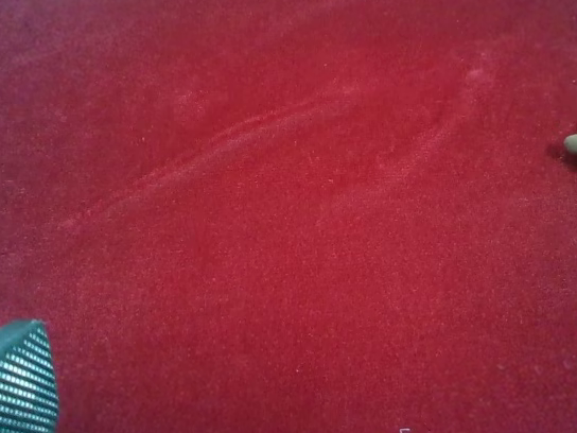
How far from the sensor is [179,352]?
0.38 m

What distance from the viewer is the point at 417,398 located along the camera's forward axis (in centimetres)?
36.2

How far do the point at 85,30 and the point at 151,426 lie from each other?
33.7 centimetres

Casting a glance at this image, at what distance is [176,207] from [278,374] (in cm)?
13.7

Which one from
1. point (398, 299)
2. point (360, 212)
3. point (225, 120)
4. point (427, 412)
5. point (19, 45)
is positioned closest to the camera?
point (427, 412)

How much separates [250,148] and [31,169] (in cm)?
15.5

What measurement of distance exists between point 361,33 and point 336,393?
0.30m

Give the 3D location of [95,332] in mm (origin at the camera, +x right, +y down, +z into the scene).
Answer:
(-115, 70, 393)

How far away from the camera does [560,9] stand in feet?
1.74

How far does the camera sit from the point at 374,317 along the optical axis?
0.39 meters

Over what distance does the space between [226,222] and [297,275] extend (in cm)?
6.2

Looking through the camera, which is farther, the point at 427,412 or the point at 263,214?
the point at 263,214

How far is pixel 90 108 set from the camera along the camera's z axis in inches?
19.42

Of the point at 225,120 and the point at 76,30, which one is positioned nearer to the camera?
the point at 225,120

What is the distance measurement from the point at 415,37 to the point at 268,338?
0.914 ft

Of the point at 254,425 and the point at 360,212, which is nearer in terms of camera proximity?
the point at 254,425

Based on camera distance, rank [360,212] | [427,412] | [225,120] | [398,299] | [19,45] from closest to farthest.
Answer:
[427,412], [398,299], [360,212], [225,120], [19,45]

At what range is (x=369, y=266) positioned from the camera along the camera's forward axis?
1.338 feet

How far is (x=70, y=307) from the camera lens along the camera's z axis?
403 mm

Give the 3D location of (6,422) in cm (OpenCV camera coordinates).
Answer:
(-4.4, 3.2, 10.4)

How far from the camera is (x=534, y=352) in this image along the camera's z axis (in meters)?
0.37

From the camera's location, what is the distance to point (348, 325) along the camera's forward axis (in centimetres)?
38.7

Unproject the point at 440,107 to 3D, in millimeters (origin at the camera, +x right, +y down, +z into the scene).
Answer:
(113, -81, 478)
